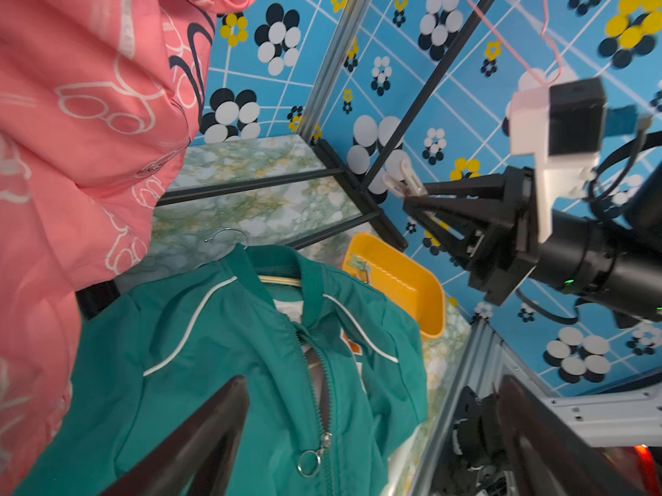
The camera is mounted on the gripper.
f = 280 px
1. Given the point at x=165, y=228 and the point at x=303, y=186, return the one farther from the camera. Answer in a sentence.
The point at x=303, y=186 is more distant.
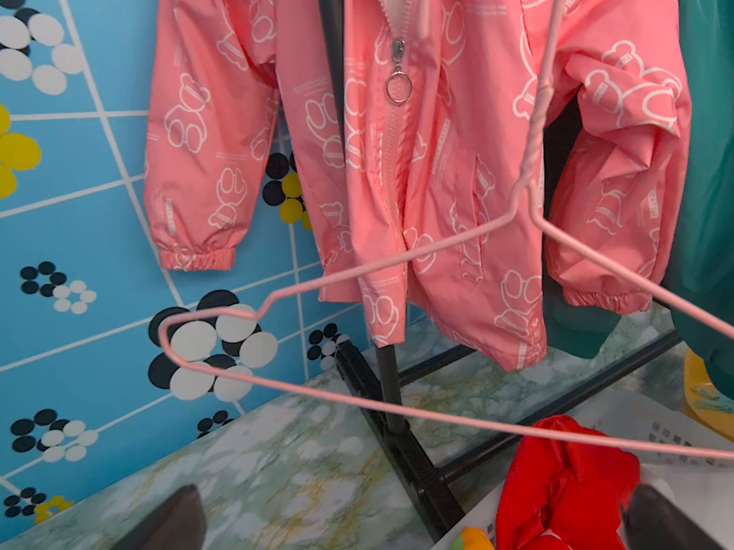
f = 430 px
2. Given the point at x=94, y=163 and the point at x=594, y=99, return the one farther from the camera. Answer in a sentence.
The point at x=94, y=163 is more distant.
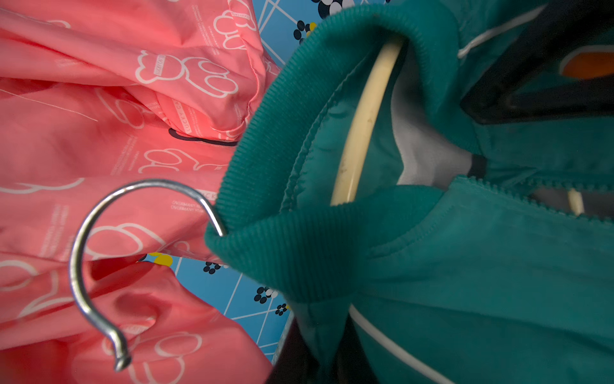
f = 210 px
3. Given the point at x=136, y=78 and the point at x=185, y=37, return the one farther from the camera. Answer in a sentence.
The point at x=185, y=37 is more distant.
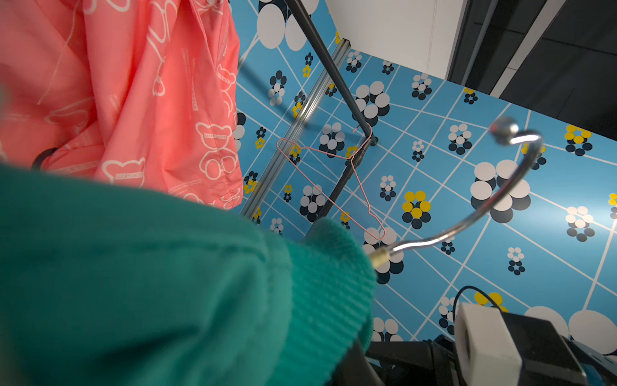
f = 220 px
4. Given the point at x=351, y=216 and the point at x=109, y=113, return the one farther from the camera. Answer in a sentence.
The point at x=351, y=216 is more distant.
